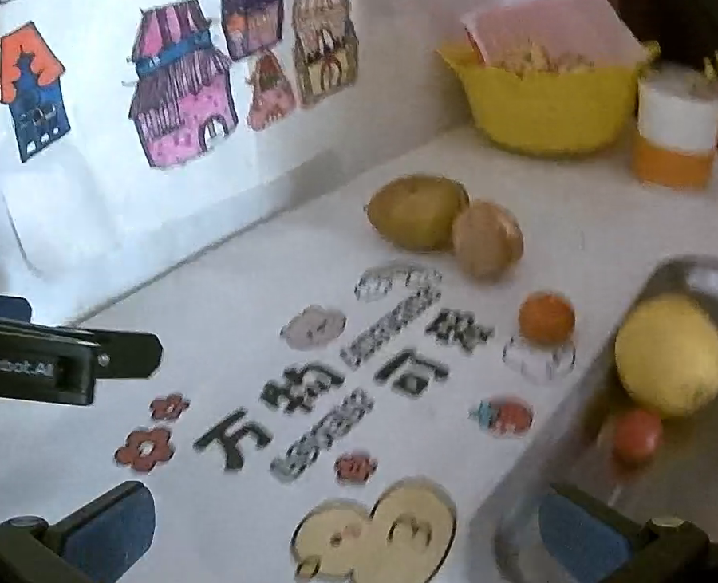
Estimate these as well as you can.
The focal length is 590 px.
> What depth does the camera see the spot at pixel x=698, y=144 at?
Roughly 462 millimeters from the viewpoint.
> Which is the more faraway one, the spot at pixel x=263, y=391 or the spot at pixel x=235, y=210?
The spot at pixel x=235, y=210, I'd say.
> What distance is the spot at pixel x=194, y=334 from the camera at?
Somewhere near 361 millimeters.
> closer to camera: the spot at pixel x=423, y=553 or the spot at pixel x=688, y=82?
The spot at pixel x=423, y=553, it seems.
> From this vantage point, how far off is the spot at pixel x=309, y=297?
It's about 389 millimeters away.
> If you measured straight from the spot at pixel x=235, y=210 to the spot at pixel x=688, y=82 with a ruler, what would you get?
They're about 410 millimeters apart.
